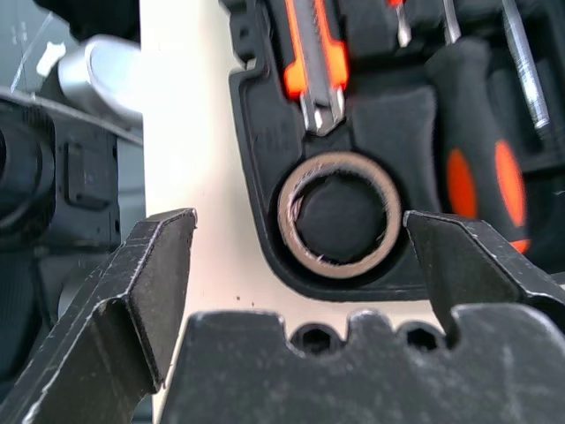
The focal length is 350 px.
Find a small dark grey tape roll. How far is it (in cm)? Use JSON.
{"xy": [346, 162], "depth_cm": 14.5}
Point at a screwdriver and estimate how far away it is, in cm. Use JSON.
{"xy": [316, 72], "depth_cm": 15.5}
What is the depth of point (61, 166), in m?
0.34
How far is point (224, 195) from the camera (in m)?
0.18
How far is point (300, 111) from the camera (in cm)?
15.6
